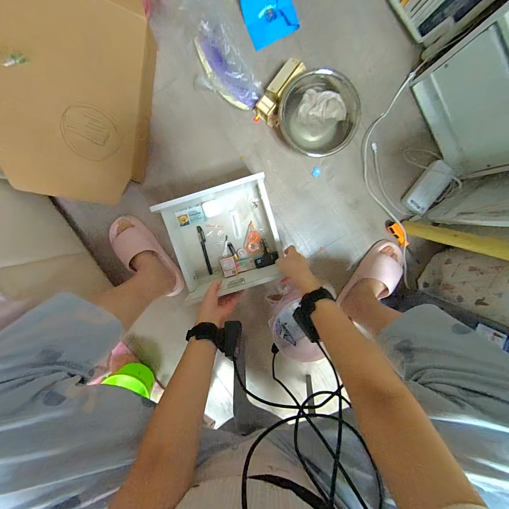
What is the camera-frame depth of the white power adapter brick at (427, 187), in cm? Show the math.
Edges: (447, 164), (408, 211)
Real span across the view ≈ 16.9 cm
Span in the image = √((447 - 408)² + (211 - 164)²) = 61 px
Focal length ≈ 230 px
Distance from the camera = focal length × real span / span in the image = 230 × 16.9 / 61 = 63.7 cm
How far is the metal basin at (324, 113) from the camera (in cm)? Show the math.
Edges: (321, 68), (321, 157)
Real span across the view ≈ 22.6 cm
Span in the image = 157 - 68 = 89 px
Distance from the camera = focal length × real span / span in the image = 230 × 22.6 / 89 = 58.4 cm
